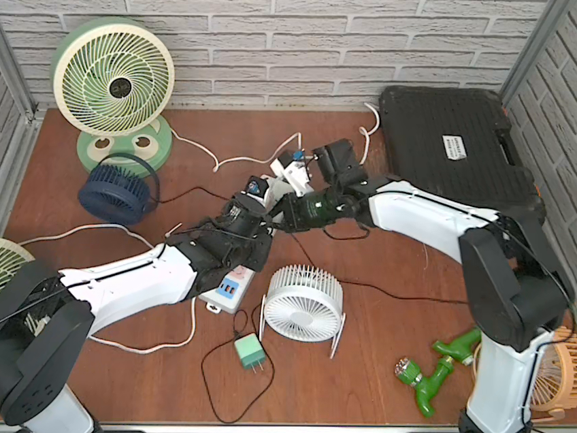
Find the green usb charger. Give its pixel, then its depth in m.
(250, 344), 0.850 m
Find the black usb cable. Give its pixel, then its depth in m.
(234, 340), 0.849 m
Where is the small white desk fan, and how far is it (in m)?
(304, 302), 0.787 m
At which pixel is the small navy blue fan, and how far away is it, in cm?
(109, 194), 92.2 cm
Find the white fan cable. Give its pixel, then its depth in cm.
(56, 231), 101.0 cm
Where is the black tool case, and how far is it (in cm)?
(460, 139), 107.7 cm
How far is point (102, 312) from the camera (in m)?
0.492
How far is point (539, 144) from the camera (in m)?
1.104
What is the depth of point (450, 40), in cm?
111.6
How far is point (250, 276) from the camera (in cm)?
92.4
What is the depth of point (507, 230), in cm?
56.2
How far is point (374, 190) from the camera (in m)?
0.706
